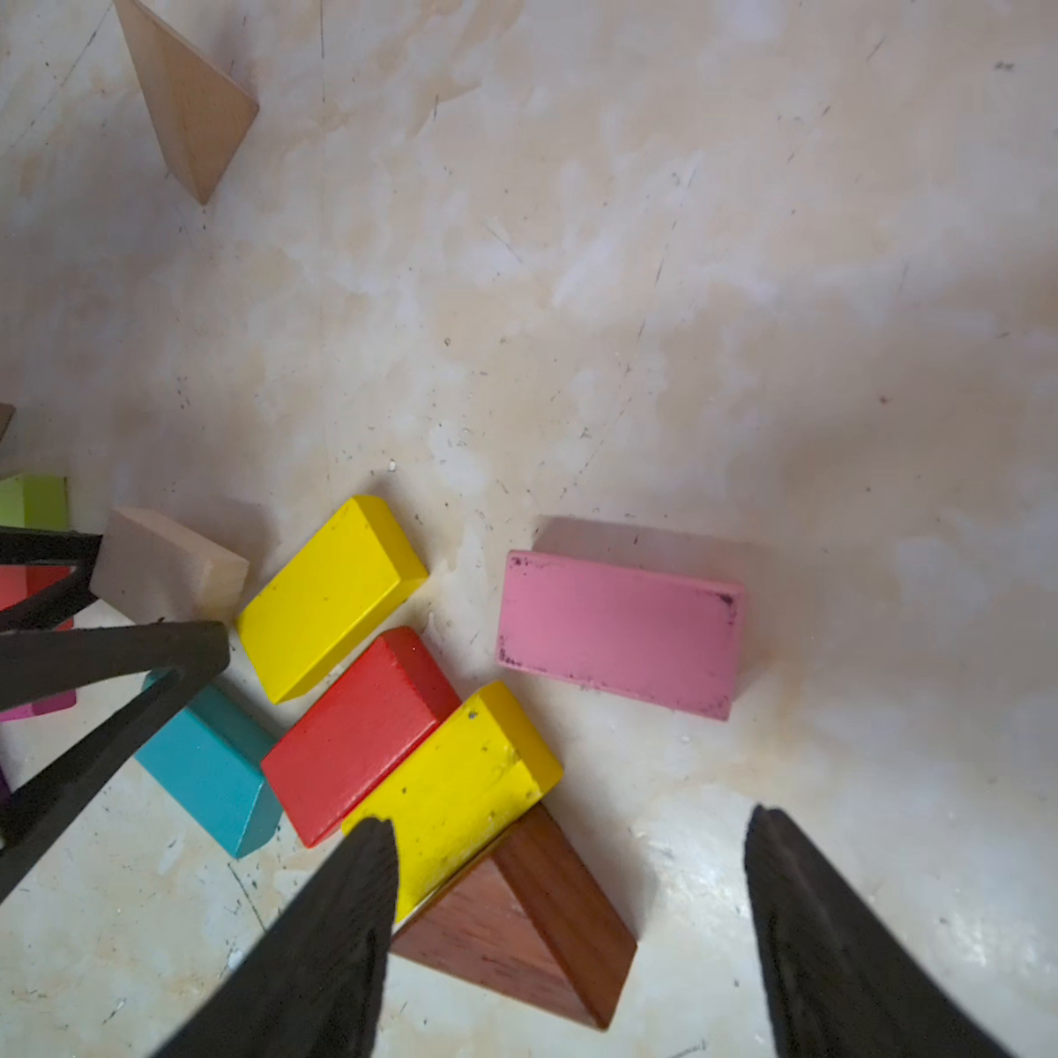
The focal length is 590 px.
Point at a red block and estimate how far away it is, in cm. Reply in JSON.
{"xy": [391, 696], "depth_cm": 17.1}
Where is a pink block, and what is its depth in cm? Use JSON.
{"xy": [638, 633], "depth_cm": 14.7}
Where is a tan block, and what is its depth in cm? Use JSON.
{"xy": [168, 575], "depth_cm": 19.9}
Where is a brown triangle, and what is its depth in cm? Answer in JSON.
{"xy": [521, 927], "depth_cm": 13.8}
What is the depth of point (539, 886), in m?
0.145
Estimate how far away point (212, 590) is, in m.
0.197
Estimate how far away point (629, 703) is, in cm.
16.3
